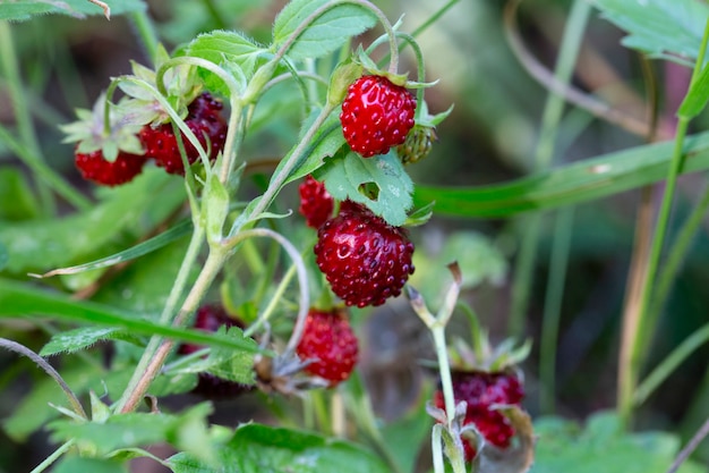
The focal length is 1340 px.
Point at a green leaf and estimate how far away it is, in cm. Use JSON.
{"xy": [139, 431], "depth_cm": 16.2}
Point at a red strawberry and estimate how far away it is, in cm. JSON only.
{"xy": [362, 256], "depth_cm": 19.7}
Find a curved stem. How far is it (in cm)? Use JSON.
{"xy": [168, 345], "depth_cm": 19.1}
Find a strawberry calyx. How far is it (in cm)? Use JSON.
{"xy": [102, 135], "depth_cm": 22.3}
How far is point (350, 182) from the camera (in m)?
0.196
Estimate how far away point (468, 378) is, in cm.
23.5
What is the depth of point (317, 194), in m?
0.219
